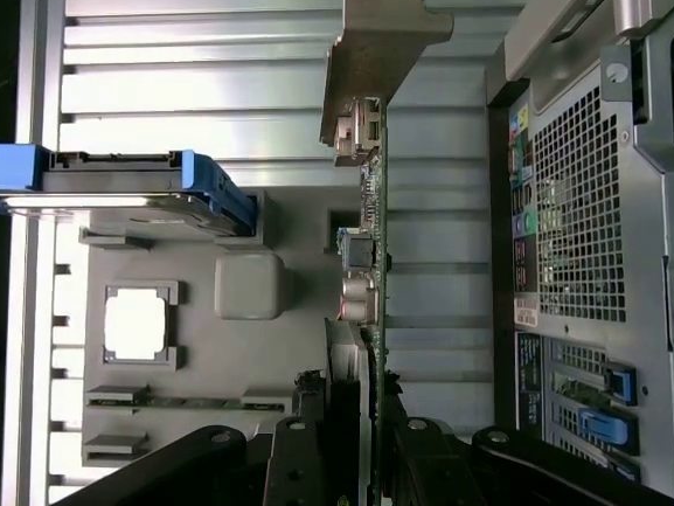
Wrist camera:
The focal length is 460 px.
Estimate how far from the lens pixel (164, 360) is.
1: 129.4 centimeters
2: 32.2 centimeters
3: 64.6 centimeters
2: 32.2 centimeters
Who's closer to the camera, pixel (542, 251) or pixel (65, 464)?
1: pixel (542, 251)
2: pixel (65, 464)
1: pixel (542, 251)
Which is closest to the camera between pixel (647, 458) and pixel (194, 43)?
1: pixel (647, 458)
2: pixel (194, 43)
1: pixel (647, 458)
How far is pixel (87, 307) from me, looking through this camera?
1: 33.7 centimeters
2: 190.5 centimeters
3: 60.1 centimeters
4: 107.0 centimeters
1: 33.7 centimeters
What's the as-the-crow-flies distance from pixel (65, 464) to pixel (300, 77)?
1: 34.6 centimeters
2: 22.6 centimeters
1: 34.6 centimeters
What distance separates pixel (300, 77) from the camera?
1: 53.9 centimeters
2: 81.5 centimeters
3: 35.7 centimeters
3: 35.7 centimeters
